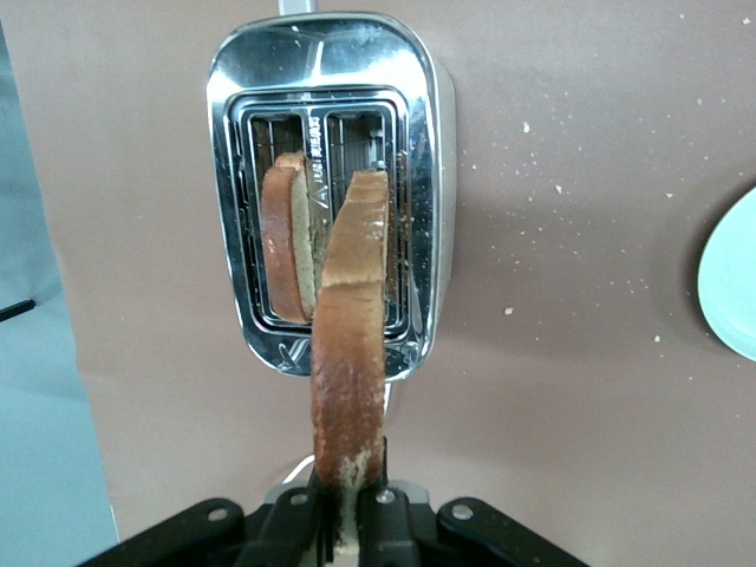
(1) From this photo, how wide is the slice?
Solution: The slice: about 18 mm.
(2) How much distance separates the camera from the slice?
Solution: 114 mm from the camera.
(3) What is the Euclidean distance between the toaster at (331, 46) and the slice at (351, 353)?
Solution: Straight line: 219 mm.
